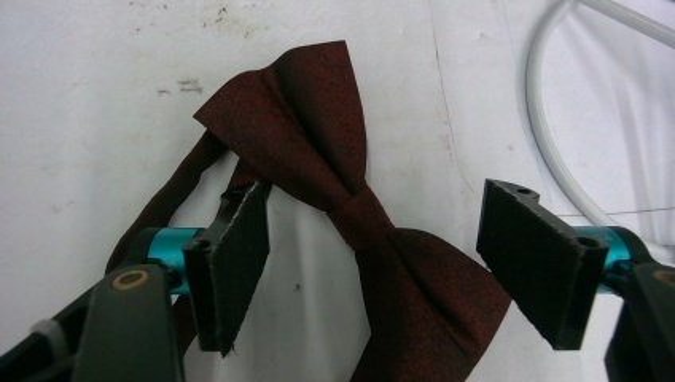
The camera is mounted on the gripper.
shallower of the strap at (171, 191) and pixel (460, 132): The strap at (171, 191).
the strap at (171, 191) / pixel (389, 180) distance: 3 inches.
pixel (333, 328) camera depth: 5 inches.
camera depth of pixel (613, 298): 5 inches.
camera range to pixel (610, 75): 6 inches.
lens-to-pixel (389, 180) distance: 5 inches.
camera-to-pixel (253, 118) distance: 4 inches.
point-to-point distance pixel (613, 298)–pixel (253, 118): 6 inches.
